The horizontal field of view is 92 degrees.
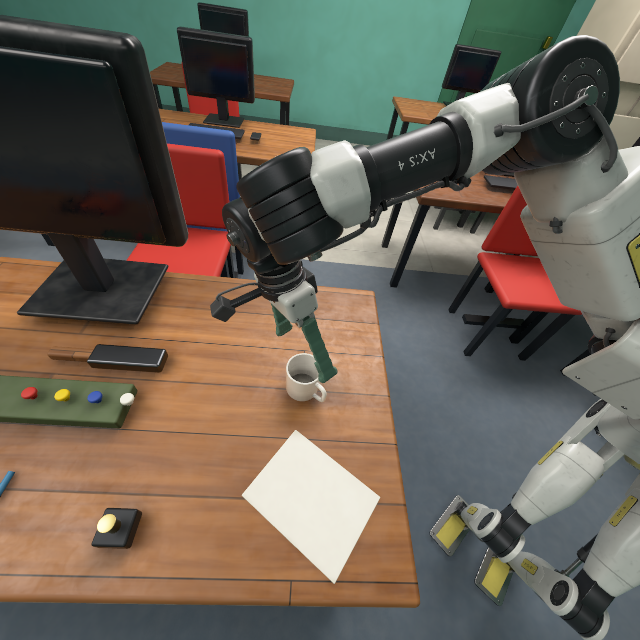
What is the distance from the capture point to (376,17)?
10.572ft

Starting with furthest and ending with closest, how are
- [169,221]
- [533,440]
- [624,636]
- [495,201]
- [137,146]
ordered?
[495,201] → [533,440] → [624,636] → [169,221] → [137,146]

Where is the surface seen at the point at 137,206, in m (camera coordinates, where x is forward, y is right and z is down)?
(0.678, -0.401, -0.249)

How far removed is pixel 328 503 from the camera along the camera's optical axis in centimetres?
65.7

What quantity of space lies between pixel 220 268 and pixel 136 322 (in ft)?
2.200

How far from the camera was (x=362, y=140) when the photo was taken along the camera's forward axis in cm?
408.8

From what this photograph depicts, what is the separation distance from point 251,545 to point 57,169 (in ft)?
2.748

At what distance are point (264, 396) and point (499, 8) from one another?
14.926 ft

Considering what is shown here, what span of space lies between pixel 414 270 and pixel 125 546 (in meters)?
2.306

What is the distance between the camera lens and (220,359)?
862mm

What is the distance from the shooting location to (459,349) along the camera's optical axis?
1942mm

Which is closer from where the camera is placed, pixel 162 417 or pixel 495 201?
pixel 162 417

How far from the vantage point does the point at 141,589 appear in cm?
54.1

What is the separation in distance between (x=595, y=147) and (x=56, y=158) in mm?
855

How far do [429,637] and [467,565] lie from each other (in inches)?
11.10

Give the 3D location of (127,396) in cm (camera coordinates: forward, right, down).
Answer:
(70.4, -43.9, 17.4)

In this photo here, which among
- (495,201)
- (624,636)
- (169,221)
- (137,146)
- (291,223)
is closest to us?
(291,223)

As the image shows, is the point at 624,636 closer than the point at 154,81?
Yes

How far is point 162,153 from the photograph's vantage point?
632mm

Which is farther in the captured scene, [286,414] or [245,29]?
[245,29]

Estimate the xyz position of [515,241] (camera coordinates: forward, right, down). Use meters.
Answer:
(1.750, 1.107, -0.445)

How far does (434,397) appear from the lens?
1695mm

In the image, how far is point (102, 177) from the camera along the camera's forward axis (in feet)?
2.071
